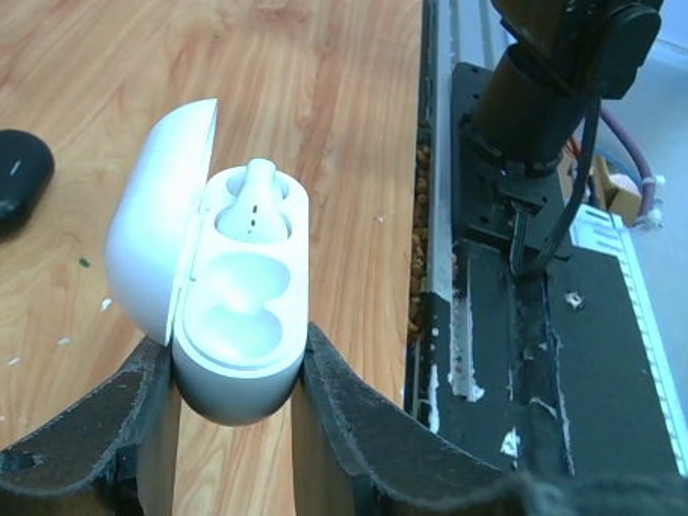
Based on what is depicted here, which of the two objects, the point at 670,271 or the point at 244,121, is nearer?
the point at 244,121

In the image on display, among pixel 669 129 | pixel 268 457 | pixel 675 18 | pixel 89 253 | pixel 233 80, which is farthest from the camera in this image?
pixel 675 18

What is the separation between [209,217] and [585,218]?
0.36m

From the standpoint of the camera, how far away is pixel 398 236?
368mm

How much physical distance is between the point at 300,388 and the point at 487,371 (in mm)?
217

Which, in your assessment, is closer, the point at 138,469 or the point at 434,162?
the point at 138,469

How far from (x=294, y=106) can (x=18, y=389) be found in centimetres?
25.8

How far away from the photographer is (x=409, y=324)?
1.080 feet

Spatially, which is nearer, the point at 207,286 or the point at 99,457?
the point at 99,457

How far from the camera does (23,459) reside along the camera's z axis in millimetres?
70

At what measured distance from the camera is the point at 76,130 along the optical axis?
34.1 centimetres

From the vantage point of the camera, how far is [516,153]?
427mm

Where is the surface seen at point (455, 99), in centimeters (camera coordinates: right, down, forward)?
(7.8, -11.4, 48.4)

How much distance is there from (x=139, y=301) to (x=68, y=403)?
161mm

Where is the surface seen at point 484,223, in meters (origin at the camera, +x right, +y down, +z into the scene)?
(0.079, -0.020, 0.393)

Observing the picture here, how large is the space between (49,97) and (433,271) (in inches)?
9.28

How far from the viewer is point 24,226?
0.909 ft

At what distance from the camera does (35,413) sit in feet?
0.75

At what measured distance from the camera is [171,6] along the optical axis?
46.5 centimetres

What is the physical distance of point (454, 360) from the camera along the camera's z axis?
1.050ft

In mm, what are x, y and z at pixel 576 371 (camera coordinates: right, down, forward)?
(112, 55, 337)

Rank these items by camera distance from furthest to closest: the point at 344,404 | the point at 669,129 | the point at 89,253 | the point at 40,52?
1. the point at 669,129
2. the point at 40,52
3. the point at 89,253
4. the point at 344,404

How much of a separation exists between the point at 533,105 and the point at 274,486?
273 mm
